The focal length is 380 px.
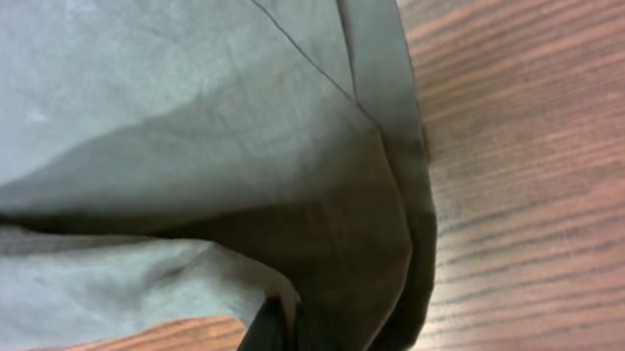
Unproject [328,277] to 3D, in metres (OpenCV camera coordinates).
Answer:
(0.007, 0.050, 0.186)

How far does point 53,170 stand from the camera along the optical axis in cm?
18.8

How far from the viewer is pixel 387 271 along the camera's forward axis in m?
0.18

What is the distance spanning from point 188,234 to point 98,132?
6.6 cm

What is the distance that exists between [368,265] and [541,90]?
101mm

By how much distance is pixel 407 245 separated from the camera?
0.18 metres

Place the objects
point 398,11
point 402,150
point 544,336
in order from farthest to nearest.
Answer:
point 544,336 > point 402,150 > point 398,11

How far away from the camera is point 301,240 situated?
0.602 ft

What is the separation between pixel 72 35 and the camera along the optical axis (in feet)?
0.53

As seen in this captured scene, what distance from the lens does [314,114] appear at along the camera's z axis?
15.8cm

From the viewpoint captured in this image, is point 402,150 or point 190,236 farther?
point 190,236

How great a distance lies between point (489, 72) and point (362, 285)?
108 mm

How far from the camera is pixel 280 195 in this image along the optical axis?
177mm

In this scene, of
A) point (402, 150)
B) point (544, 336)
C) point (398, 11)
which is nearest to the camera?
point (398, 11)

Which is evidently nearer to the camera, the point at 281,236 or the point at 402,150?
the point at 402,150

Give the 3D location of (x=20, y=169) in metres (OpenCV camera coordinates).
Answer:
(-0.155, -0.003, 0.191)

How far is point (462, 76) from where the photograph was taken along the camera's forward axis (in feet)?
0.48

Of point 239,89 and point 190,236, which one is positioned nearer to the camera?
point 239,89

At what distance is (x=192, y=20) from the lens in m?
0.15

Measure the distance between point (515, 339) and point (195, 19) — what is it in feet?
0.68

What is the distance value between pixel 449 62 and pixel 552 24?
3.4 centimetres

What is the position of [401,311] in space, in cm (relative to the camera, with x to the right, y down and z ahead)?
(4.4, 6.8, 19.0)

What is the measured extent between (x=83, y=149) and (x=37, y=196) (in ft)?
0.16
